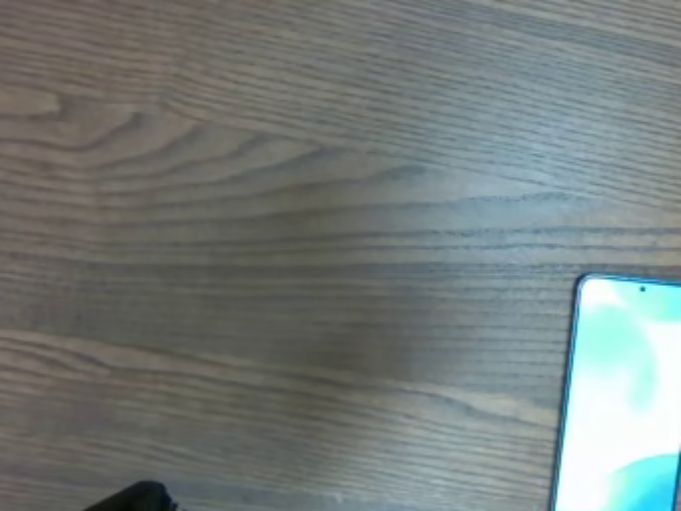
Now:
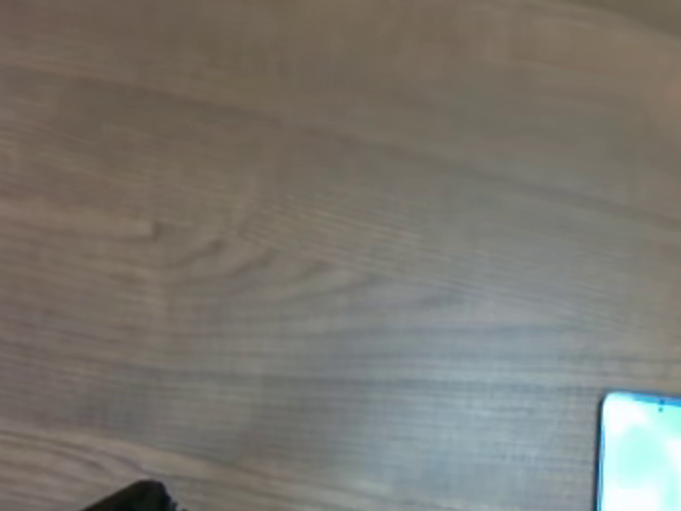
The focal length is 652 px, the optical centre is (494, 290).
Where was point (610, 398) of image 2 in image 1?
[588, 279]
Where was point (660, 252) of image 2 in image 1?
[662, 97]
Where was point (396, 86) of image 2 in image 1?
out of view
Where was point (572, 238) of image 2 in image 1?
[554, 85]
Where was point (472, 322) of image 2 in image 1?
[434, 195]
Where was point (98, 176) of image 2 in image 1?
out of view
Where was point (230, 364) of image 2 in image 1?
[172, 254]
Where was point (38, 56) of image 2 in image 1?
out of view
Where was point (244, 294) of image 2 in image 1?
[175, 175]
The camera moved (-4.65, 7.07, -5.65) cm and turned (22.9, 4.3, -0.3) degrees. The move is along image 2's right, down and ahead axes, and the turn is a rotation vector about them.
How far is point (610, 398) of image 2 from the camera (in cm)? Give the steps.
Match in image 1: (588, 279)
Lens distortion: small
With the camera's turn undone = (588, 279) rotated by (-22.9, -4.3, 0.3) degrees = (542, 552)
Disparity in y = 552 − 398 = 154 px
Pixels from centre = 552 − 290 = 262 px
Depth = (focal length × move down − pixels from centre × move ahead) ÷ disparity = (652 × 7.07 − 262 × (-5.65)) ÷ 154 = (4609.64 − (-1480.3)) ÷ 154 = 6089.94 ÷ 154 = 39.5 cm
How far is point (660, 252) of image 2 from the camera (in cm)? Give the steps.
Match in image 1: (662, 97)
Lens distortion: small
With the camera's turn undone = (662, 97) rotated by (-22.9, -4.3, 0.3) degrees = (606, 365)
Disparity in y = 365 − 252 = 113 px
Pixels from centre = 365 − 290 = 75 px
Depth = (focal length × move down − pixels from centre × move ahead) ÷ disparity = (652 × 7.07 − 75 × (-5.65)) ÷ 113 = (4609.64 − (-423.75)) ÷ 113 = 5033.39 ÷ 113 = 44.5 cm
